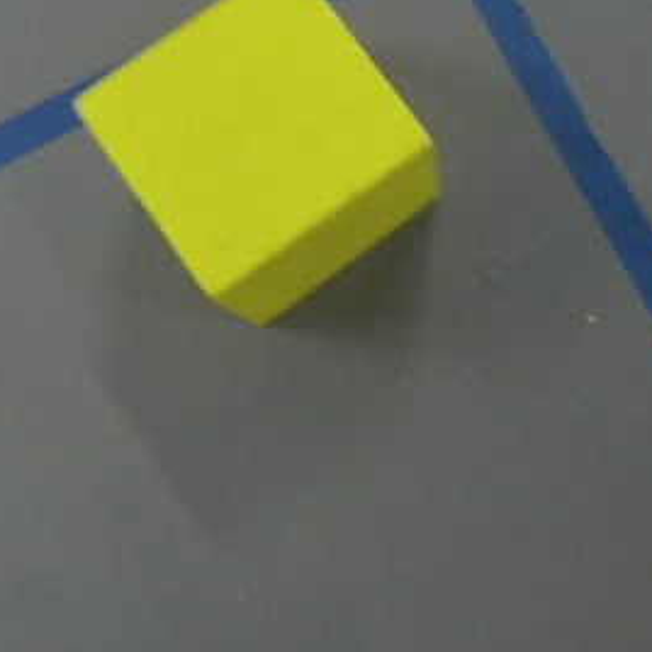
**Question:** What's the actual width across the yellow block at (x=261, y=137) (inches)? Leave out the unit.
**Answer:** 2.0

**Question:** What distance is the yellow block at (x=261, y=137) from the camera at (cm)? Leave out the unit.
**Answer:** 21.6

